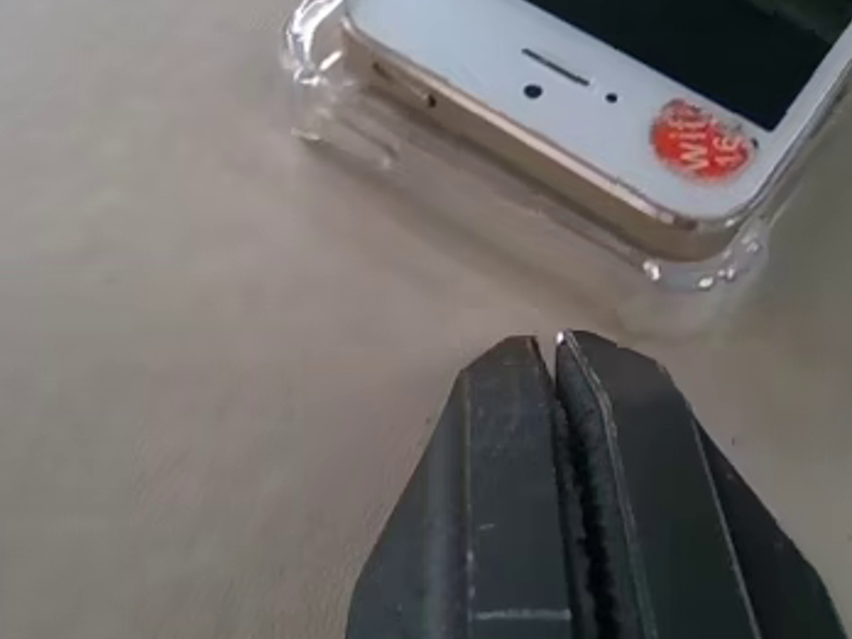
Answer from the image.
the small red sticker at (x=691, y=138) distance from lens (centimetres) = 11
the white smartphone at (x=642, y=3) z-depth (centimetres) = 11
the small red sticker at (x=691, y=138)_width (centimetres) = 1
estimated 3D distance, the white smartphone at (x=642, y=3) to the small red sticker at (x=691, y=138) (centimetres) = 2
